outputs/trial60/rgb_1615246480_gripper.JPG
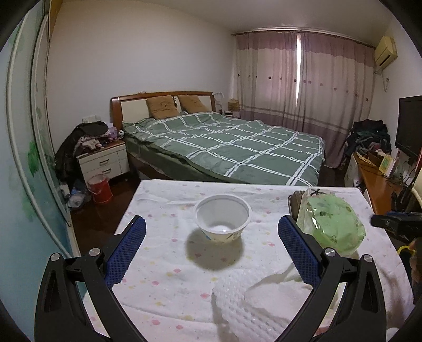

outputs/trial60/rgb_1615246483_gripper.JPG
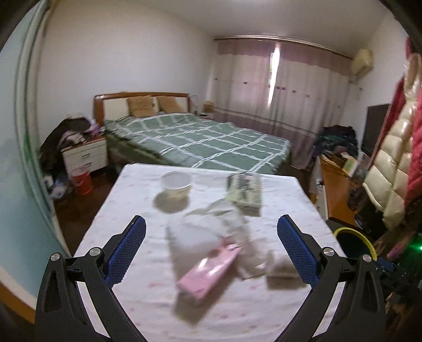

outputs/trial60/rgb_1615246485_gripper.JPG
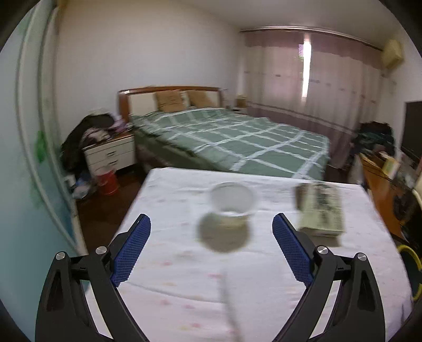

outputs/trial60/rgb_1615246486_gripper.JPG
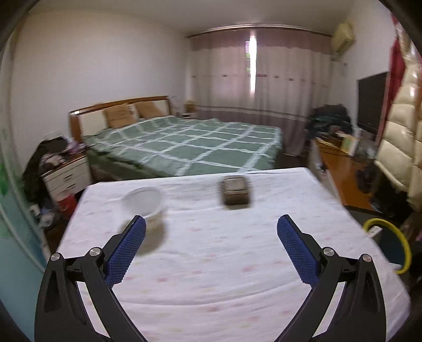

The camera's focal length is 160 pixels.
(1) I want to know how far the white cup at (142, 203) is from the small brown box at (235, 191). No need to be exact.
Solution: 19 cm
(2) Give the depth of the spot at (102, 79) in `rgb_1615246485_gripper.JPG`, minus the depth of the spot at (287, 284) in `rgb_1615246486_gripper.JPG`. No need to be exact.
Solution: 128 cm
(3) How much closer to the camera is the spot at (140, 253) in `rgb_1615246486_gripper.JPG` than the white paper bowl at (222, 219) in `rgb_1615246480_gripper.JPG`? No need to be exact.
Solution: 7 cm
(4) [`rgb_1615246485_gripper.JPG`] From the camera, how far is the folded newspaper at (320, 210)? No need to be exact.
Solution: 25 cm
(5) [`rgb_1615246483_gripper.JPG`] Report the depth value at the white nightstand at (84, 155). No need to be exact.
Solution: 147 cm
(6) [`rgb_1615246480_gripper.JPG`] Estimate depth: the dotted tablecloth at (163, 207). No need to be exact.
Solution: 33 cm
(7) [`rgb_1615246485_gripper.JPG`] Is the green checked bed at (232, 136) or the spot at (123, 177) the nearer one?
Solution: the green checked bed at (232, 136)
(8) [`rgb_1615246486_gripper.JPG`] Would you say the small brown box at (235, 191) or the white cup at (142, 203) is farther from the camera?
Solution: the small brown box
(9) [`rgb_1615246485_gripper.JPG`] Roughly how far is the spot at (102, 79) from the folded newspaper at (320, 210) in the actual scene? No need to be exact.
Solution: 232 cm
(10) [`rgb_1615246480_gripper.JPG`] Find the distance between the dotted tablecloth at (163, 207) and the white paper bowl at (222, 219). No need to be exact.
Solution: 13 cm
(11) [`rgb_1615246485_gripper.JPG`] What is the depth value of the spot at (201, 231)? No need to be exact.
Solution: 27 cm
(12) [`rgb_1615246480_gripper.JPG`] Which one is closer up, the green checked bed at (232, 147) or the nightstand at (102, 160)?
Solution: the green checked bed
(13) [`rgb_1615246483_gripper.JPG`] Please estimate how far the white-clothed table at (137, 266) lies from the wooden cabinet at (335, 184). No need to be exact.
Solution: 149 cm
